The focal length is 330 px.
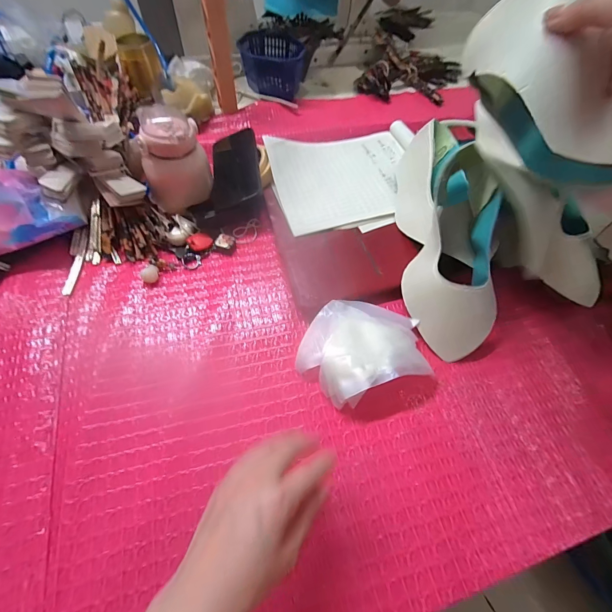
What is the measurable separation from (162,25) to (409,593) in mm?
940

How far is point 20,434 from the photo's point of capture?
1.113ft

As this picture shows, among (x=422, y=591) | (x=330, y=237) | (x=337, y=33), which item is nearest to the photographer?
(x=422, y=591)

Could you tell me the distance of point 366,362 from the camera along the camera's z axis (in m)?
0.36

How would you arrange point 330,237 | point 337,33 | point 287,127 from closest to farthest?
point 330,237 < point 287,127 < point 337,33

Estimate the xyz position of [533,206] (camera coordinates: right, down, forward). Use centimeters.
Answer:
(24.5, -10.7, 35.0)

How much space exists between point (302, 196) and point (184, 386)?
1.078ft

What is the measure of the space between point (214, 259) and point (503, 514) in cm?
45.9

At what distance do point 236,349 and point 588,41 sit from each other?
15.97 inches

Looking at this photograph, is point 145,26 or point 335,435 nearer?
point 335,435

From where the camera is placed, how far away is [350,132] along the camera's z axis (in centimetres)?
61.9

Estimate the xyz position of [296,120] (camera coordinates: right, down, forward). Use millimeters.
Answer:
(-18, -354, 620)

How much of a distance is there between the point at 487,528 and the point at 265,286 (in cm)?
36.7

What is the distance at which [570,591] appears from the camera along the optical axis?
0.92 metres

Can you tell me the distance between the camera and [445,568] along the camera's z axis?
30.1 cm

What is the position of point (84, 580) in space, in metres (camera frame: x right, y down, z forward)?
(-0.194, 0.240, 0.285)

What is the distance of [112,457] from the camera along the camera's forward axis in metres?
0.34

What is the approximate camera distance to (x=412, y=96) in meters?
0.69

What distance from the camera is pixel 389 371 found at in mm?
359

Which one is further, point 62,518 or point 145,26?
point 145,26

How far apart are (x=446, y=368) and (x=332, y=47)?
75.3cm

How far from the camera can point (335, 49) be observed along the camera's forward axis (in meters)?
0.74

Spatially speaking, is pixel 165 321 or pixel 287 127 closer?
pixel 165 321
